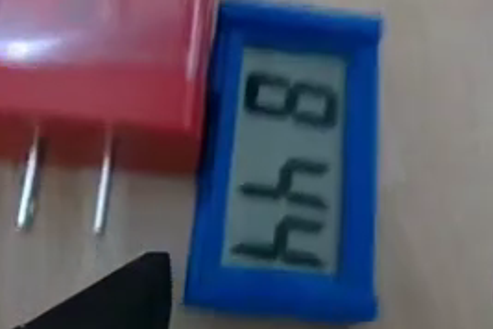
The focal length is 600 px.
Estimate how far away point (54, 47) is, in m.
0.095
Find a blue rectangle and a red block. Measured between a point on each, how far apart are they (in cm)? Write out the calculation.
Blue rectangle: pixel (296, 30), depth: about 11.5 cm
Red block: pixel (78, 36), depth: about 9.6 cm
Gap in the image plane: about 3.6 cm
Depth gap = 11.5 - 9.6 = 1.9 cm
Straight-line distance = sqrt(gap in the image plane^2 + depth gap^2) = sqrt(3.6^2 + 1.9^2) = 4.1 cm
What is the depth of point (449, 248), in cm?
12.5
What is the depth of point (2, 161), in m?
0.117
